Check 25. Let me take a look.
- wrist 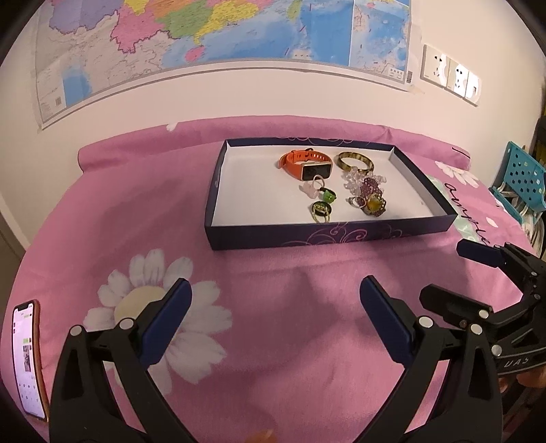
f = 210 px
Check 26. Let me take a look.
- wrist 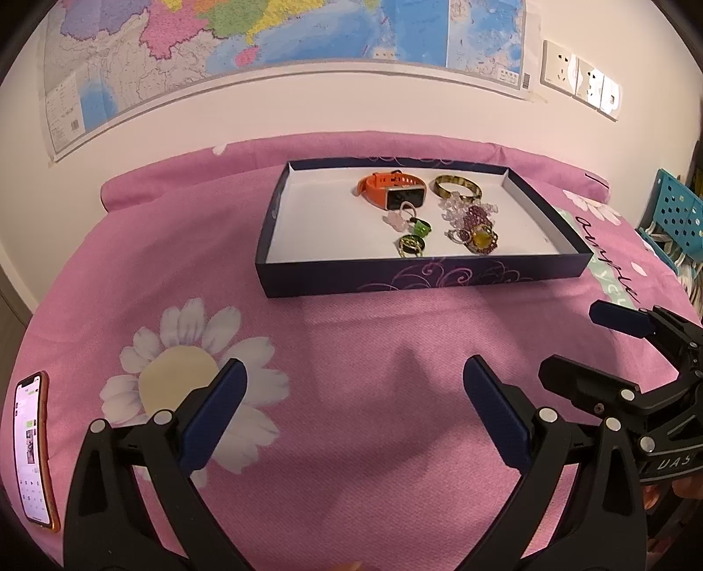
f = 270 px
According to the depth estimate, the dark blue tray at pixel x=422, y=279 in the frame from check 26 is 18.4 cm from the camera.
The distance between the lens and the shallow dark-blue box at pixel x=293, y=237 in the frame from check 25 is 18.4 cm.
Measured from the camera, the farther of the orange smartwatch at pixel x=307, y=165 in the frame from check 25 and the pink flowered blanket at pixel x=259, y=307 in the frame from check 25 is the orange smartwatch.
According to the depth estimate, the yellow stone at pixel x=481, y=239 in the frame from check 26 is 21.8 cm from the camera.
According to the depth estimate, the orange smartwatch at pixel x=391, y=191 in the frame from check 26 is 24.7 cm from the camera.
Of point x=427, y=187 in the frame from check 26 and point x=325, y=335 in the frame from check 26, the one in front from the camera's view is point x=325, y=335 in the frame from check 26.
